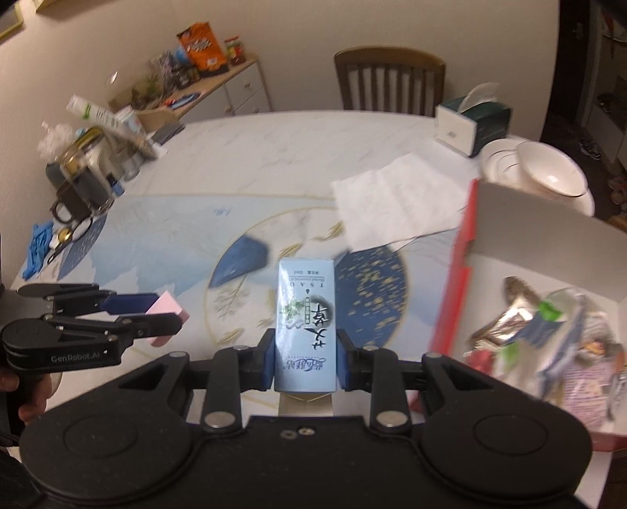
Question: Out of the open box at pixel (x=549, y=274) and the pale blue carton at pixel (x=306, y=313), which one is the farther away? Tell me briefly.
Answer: The open box sits farther back.

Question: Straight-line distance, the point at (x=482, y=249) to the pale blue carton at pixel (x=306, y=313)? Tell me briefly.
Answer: Around 27.8 centimetres, point to point.

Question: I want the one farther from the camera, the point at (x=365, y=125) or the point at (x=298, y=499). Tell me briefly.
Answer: It would be the point at (x=365, y=125).

